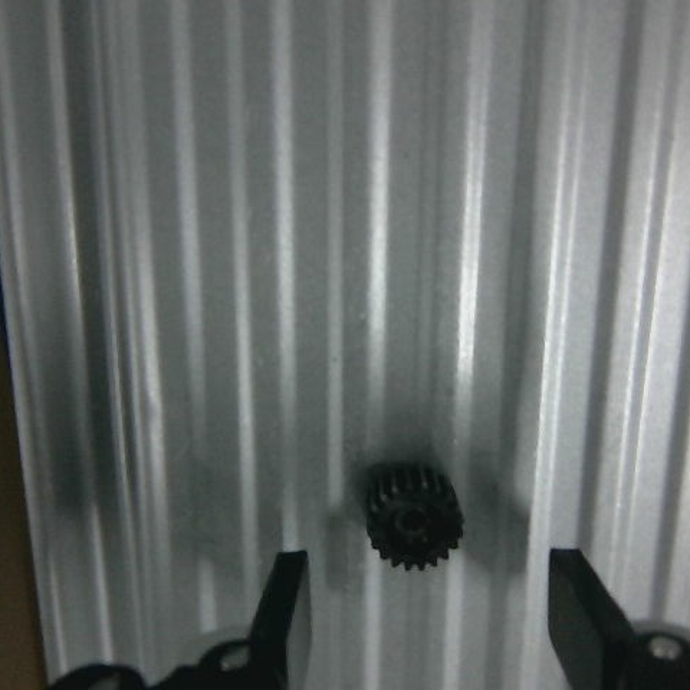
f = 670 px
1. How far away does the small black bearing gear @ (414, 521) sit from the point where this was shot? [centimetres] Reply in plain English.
Seen from the camera, the small black bearing gear @ (414, 521) lies at a depth of 15.0 cm.
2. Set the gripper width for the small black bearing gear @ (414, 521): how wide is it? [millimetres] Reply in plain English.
The estimated width of the small black bearing gear @ (414, 521) is 21 mm.
